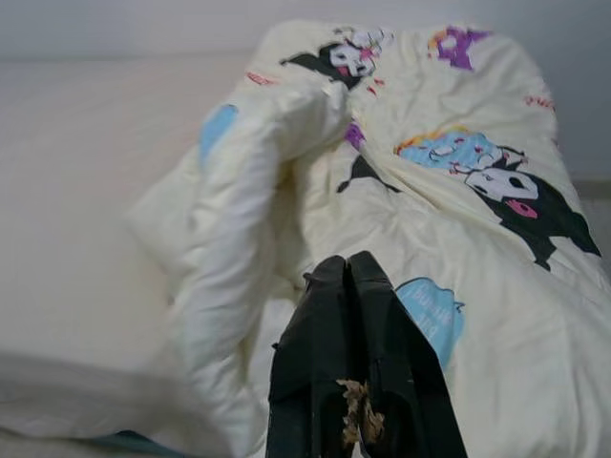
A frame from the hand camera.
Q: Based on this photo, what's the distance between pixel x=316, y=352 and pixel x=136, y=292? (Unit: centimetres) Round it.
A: The distance is about 50 centimetres.
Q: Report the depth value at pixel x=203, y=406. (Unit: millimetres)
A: Maybe 336 millimetres.
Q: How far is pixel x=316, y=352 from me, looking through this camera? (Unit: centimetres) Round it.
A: Maybe 7 centimetres.
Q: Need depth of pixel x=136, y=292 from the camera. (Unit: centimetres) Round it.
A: Around 51 centimetres.
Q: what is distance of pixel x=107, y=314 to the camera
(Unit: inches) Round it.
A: Somewhere near 20 inches.
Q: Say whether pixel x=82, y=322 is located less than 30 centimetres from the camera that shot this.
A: No.
